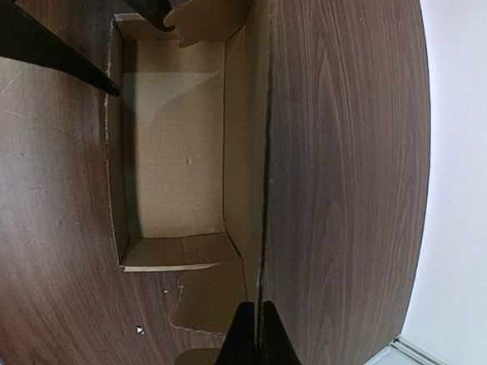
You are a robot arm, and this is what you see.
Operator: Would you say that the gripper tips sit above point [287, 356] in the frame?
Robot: yes
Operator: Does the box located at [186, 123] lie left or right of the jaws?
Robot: left
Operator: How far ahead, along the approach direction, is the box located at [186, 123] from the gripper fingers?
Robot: 159 mm
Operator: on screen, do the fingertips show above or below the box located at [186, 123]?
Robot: below
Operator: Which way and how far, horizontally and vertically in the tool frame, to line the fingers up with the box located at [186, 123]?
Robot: left by 55 mm, up by 25 mm
